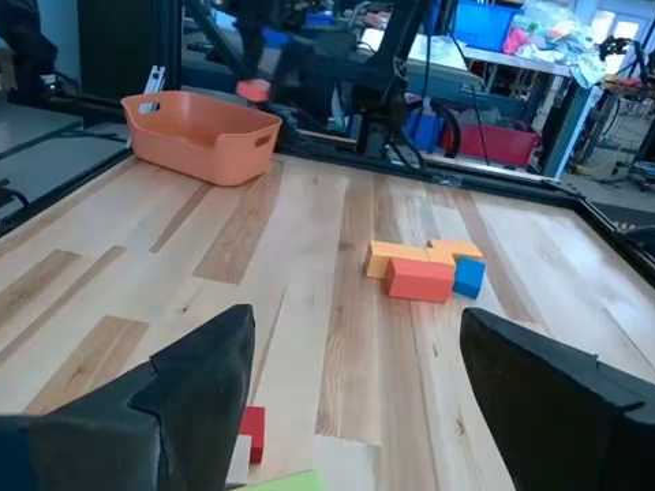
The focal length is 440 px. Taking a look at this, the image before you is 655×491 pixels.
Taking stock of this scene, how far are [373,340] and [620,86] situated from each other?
5385 mm

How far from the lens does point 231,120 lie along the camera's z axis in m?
0.728

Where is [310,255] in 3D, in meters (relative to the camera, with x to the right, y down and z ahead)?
(-0.019, 0.011, 0.487)

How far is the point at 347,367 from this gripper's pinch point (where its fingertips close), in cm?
24.8

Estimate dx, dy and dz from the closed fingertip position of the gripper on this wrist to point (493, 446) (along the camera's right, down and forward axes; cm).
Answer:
(10.6, 11.9, 19.5)

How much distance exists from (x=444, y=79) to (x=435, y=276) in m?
0.911

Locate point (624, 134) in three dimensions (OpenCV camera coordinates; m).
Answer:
(3.287, -1.233, 4.933)

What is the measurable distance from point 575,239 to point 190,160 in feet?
1.904

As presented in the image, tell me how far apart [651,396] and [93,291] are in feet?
1.270

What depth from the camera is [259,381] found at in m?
0.315

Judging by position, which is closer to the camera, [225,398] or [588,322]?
[225,398]

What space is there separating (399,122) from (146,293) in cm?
52.5

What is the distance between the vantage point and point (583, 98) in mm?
2854

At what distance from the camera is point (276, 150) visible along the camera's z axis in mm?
775

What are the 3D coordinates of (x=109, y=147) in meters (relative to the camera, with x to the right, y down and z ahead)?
(-0.337, -0.151, 0.675)

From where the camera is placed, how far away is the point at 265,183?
25.29 inches

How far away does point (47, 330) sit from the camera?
31.6 centimetres

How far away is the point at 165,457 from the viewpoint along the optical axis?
0.191 ft

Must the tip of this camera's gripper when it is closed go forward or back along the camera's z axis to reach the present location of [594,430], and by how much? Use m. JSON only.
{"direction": "back", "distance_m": 0.046}

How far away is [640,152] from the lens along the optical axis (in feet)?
15.838

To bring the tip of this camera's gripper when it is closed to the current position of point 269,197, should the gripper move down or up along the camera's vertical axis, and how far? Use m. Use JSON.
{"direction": "up", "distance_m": 0.085}

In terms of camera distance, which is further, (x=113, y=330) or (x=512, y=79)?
(x=512, y=79)

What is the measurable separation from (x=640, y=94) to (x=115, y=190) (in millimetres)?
5498

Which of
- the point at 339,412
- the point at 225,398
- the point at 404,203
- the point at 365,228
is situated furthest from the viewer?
the point at 404,203

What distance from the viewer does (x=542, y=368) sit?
7.5cm

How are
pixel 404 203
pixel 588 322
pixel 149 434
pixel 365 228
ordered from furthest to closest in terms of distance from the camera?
pixel 404 203, pixel 365 228, pixel 588 322, pixel 149 434

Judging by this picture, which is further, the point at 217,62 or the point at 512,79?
the point at 512,79
